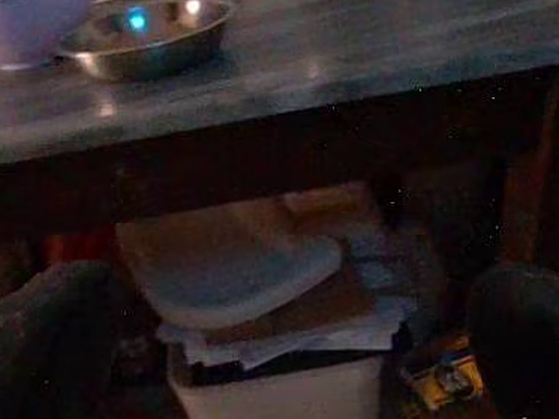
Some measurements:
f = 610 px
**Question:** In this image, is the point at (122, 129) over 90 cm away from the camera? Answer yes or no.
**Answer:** no

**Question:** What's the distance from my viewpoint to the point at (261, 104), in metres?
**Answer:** Depth: 0.393 m.

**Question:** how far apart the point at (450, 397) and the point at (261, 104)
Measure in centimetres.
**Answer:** About 67.8 cm, straight-line.

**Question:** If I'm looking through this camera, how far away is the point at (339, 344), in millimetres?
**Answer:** Its depth is about 842 mm.

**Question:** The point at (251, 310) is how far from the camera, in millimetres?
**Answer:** Estimated at 852 mm.

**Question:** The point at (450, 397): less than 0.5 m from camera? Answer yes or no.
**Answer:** no

